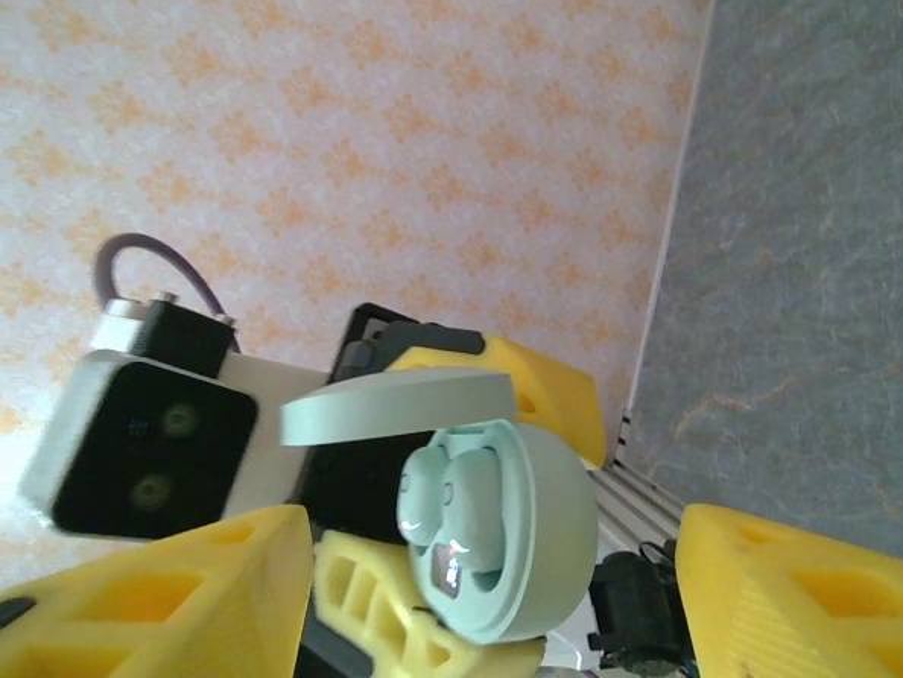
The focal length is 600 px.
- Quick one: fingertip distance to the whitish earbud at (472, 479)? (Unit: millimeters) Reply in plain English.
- The whitish earbud at (472, 479) lies roughly 14 millimeters from the fingertips.
